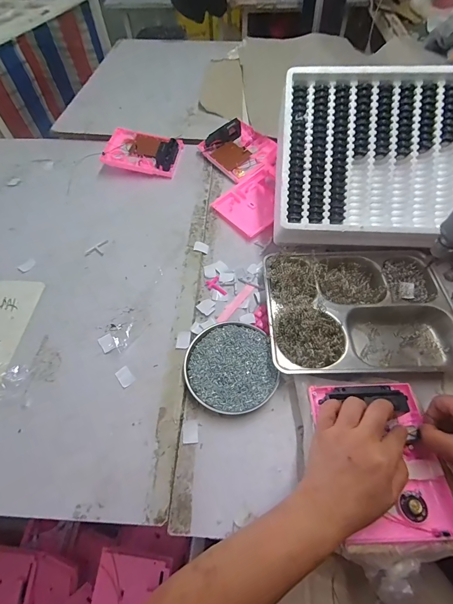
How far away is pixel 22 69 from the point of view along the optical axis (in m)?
1.31

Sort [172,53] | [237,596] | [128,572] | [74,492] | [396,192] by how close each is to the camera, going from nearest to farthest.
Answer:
[237,596]
[74,492]
[396,192]
[128,572]
[172,53]

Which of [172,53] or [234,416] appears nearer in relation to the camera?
[234,416]

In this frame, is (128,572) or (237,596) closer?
(237,596)

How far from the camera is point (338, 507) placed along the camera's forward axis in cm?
28.6

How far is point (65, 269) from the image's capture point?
1.850 ft

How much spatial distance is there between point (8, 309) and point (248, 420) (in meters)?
0.44

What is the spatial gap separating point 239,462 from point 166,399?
0.422 feet

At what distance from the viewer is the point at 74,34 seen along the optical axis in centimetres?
120.5

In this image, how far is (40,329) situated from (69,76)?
137.9 centimetres

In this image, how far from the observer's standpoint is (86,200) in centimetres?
67.8

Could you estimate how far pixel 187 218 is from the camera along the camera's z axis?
2.049ft

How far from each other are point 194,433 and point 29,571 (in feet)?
2.66

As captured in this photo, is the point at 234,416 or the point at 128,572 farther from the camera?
the point at 128,572

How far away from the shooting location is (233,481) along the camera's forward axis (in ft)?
1.25

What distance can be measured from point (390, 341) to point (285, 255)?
0.21 m

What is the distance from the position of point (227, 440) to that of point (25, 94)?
66.63 inches

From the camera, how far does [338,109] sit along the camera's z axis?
48.5 centimetres

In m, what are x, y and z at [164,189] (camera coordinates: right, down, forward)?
(-0.139, -0.252, 0.680)

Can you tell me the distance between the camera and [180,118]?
820 mm

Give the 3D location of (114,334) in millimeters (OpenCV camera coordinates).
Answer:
(-179, 52, 485)

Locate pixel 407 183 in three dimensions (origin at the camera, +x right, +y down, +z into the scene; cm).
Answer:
(28.8, -18.9, 48.6)

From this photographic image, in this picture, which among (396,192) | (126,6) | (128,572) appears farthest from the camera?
(126,6)
